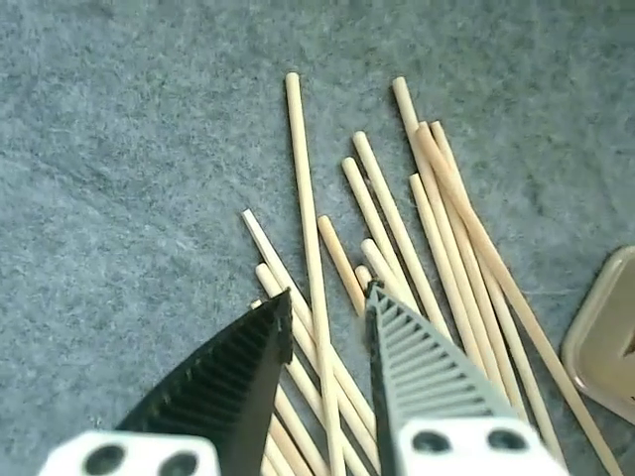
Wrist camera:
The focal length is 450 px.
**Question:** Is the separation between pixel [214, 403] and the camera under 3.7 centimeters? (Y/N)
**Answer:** N.

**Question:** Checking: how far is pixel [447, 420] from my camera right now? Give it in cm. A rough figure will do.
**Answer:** 8 centimeters.

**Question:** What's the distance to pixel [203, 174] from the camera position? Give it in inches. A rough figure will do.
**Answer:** 7 inches.

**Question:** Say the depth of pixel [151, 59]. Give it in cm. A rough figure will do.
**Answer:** 18 centimeters.

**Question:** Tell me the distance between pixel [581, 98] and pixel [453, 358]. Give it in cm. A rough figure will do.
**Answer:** 16 centimeters.

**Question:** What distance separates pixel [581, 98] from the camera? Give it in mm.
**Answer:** 202 millimeters.

